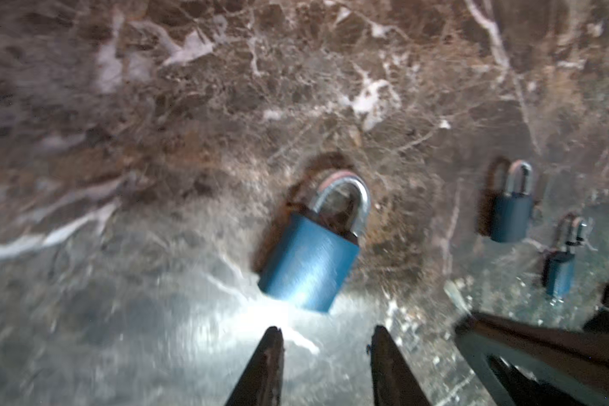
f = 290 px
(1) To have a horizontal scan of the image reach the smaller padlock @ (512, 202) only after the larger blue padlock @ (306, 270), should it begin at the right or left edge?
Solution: Left.
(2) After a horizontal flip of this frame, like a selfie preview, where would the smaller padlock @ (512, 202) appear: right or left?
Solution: Left.
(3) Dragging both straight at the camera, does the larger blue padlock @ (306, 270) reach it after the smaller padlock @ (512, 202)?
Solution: No.
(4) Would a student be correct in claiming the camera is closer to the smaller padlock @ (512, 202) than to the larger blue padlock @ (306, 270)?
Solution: No.
